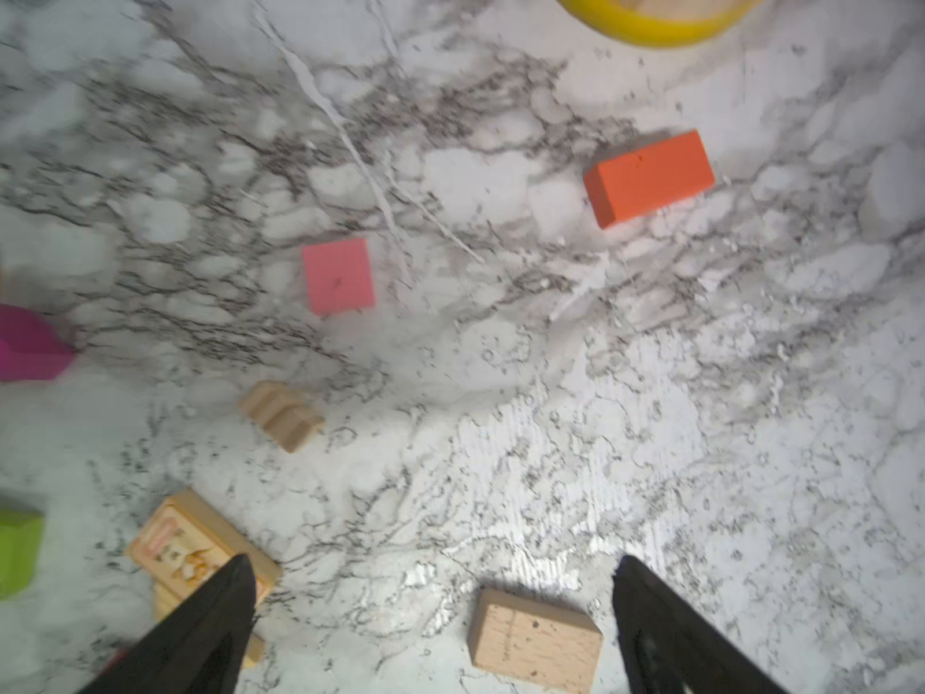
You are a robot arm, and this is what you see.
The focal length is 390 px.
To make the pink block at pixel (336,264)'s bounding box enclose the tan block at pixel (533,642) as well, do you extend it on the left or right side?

right

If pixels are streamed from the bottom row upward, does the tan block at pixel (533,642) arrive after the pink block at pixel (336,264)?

no

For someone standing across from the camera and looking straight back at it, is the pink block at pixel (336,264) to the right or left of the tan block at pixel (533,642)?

right

